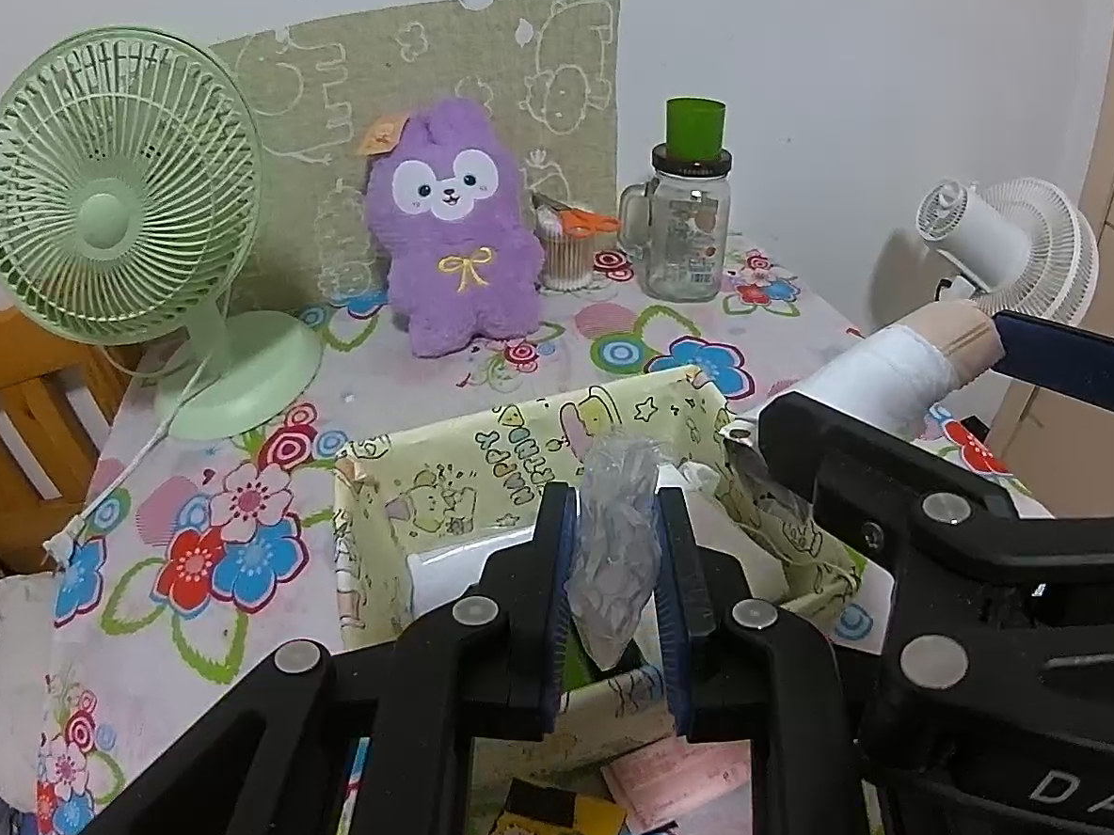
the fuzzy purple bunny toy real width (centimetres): 12
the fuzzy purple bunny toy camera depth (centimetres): 45
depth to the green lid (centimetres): 46
